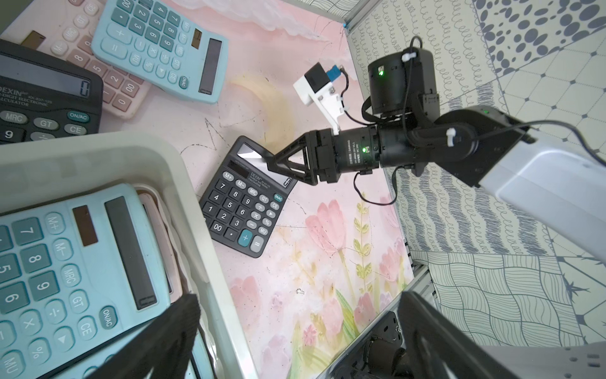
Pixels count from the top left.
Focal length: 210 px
Question: Which side of the black calculator at <247, 192>, right or left, should a spoon go if it must sit between the black calculator at <247, 192> and the blue calculator at <146, 40> in the picture?
Answer: left

Question: Packing a shelf left to right in the order shown in the photo, does the black calculator at <247, 192> go in before or after the blue calculator at <146, 40>?
Answer: after

Question: Once the picture is rotated 180 degrees, which would have the larger top-origin y pixel value, the blue calculator at <146, 40> or the black calculator at <247, 192>?
Answer: the blue calculator

Question: If y counts upward from the bottom of the image, does max(y of the black calculator at <247, 192>, y of the blue calculator at <146, 40>) equal the y of the black calculator at <247, 192>?
Answer: no

Question: Suppose the right side of the image were blacked out. Would the part of the white storage box at <62, 167> be hidden?
Answer: no

